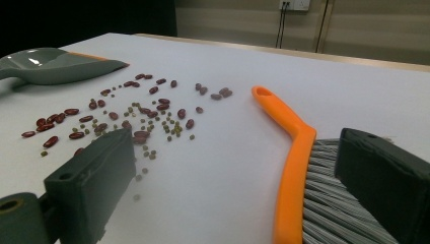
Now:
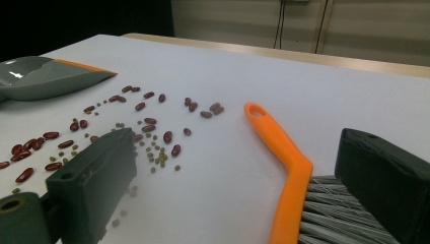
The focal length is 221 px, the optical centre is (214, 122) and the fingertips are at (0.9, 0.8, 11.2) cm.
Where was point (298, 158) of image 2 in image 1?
[303, 126]
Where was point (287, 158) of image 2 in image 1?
[292, 127]
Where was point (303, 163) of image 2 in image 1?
[307, 130]
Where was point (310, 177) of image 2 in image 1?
[314, 140]
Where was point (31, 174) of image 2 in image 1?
[57, 141]
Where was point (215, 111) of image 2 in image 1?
[224, 94]
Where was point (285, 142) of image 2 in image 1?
[290, 115]
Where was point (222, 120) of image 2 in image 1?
[231, 101]
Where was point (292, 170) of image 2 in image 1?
[297, 136]
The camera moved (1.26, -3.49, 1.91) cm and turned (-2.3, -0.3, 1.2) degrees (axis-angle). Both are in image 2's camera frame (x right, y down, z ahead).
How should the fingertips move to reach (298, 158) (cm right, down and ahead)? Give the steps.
Same point in image 1: (303, 126)
Lens distortion: small
With the camera's turn undone = (303, 126) rotated by (2.3, 0.3, -1.2) degrees = (304, 115)
Disparity in y = 115 - 158 = -43 px
Pixels from centre = 115 - 122 = -7 px
Depth = (focal length * move down - pixels from centre * move ahead) / disparity = (221 * (-3.49) - (-7) * 1.91) / (-43) = (-771.29 - (-13.37)) / (-43) = -757.92 / (-43) = 17.6 cm
Right of the camera = (x - centre x) * depth / focal length = (298 - 214) * 17.6 / 221 = 6.7 cm
Down from the camera = (y - centre y) * depth / focal length = (158 - 122) * 17.6 / 221 = 2.9 cm
From the fingertips = (right, down, depth) - fingertips = (6.7, 2.9, 17.6) - (0.9, 0.8, 11.2) = (5.8, 2.1, 6.4) cm
If I closed now, would that point be between the fingertips? no
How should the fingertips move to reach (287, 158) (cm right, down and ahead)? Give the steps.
Same point in image 1: (292, 127)
Lens distortion: small
With the camera's turn undone = (292, 127) rotated by (2.3, 0.3, -1.2) degrees = (293, 116)
Disparity in y = 116 - 158 = -42 px
Pixels from centre = 116 - 122 = -6 px
Depth = (focal length * move down - pixels from centre * move ahead) / disparity = (221 * (-3.49) - (-6) * 1.91) / (-42) = (-771.29 - (-11.46)) / (-42) = -759.83 / (-42) = 18.1 cm
Right of the camera = (x - centre x) * depth / focal length = (287 - 214) * 18.1 / 221 = 6.0 cm
Down from the camera = (y - centre y) * depth / focal length = (158 - 122) * 18.1 / 221 = 2.9 cm
From the fingertips = (right, down, depth) - fingertips = (6.0, 2.9, 18.1) - (0.9, 0.8, 11.2) = (5.1, 2.1, 6.9) cm
If I closed now, would that point be between the fingertips? no
